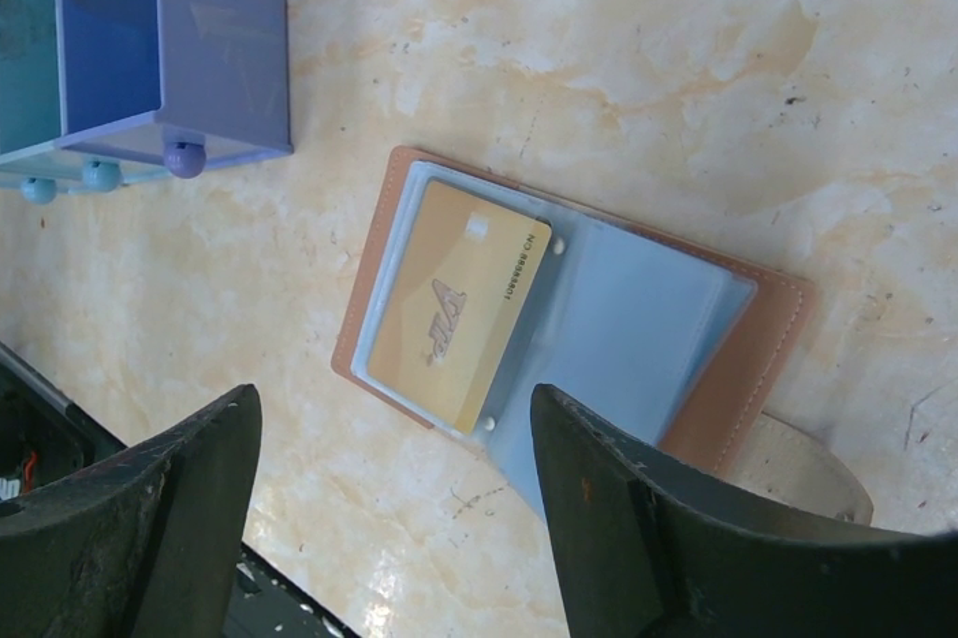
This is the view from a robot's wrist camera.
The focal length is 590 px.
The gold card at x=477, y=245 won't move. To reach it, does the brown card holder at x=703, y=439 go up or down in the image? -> up
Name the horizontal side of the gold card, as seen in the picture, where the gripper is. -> left
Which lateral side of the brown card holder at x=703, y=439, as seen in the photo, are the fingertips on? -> left
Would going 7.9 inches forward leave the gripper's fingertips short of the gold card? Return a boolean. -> false
